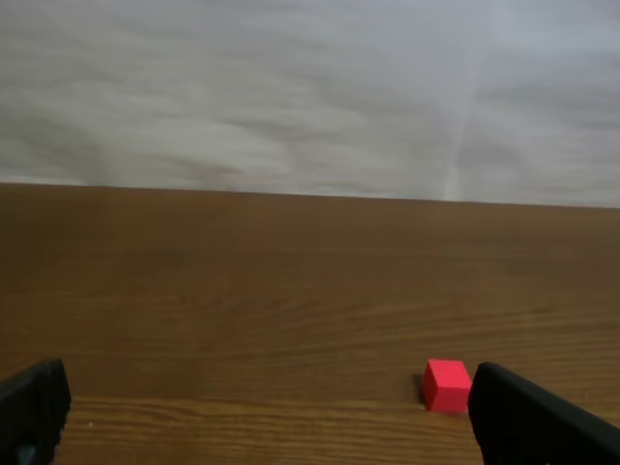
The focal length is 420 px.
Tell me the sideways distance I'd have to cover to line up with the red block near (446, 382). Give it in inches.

Right by 5.0 inches.

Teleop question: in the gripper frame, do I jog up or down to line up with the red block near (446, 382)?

Down.

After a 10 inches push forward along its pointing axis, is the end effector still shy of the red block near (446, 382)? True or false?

False.

